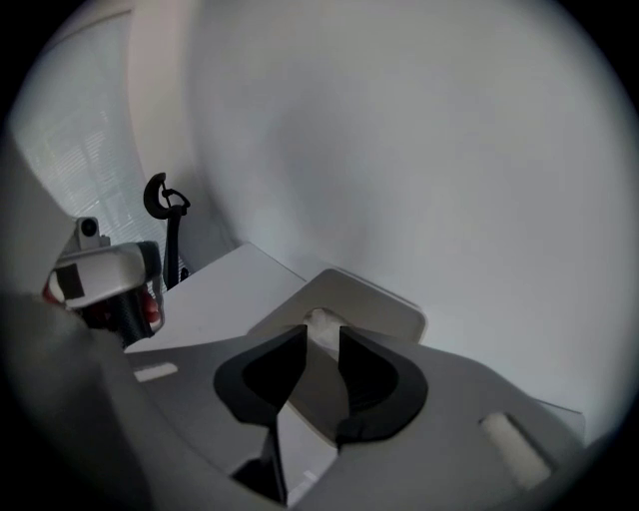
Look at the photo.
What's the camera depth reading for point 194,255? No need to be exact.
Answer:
Approximately 88 centimeters.
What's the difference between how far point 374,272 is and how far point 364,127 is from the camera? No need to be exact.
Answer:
Estimated 6 centimeters.
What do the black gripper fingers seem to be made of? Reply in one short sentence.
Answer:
They seem to be made of black plastic or rubber.
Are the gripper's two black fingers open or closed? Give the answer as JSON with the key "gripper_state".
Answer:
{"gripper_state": "open"}
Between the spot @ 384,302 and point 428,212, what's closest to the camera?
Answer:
The closer one is point 428,212.
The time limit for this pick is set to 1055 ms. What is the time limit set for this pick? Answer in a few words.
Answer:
1055 ms
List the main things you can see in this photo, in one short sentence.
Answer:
There is a gripper with black fingers, a grey-beige tray-like object, a white surface, a pale wall, window blinds, a black curved object on a post and a white and black device.
